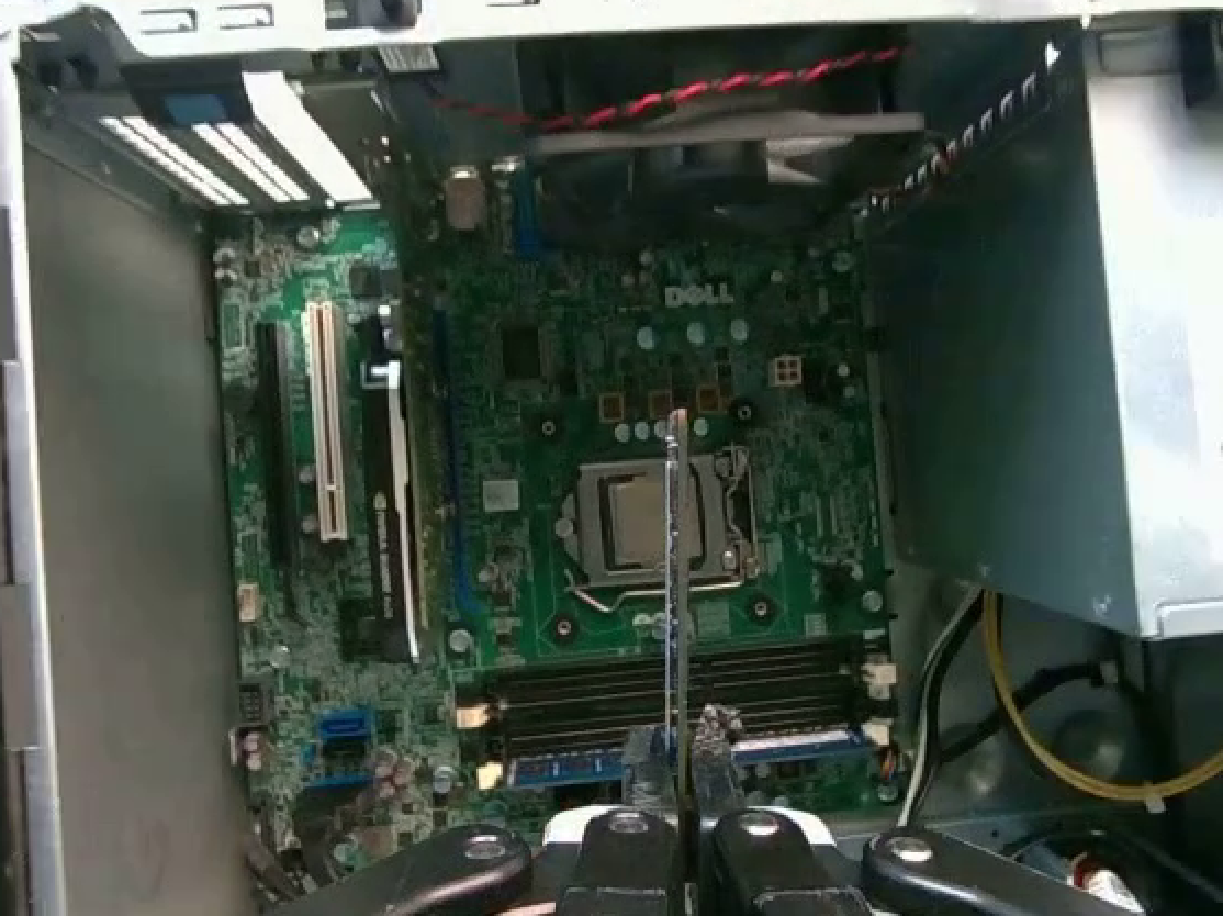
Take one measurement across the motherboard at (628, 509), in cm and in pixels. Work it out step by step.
Physical size ~ 24.3 cm
Edge pixels: (234, 541), (876, 490)
Size in the image = sqrt((876 - 234)**2 + (541 - 490)**2) = 644 px
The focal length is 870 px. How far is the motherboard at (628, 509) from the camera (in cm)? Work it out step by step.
Distance from the camera = focal length * physical size / size in the image = 870 * 24.3 / 644 = 32.8 cm
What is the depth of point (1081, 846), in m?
0.31
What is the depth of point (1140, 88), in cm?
20.0
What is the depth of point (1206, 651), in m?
0.32
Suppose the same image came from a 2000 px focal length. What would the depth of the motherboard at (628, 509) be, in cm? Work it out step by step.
Distance from the camera = focal length * physical size / size in the image = 2000 * 24.3 / 644 = 75.5 cm
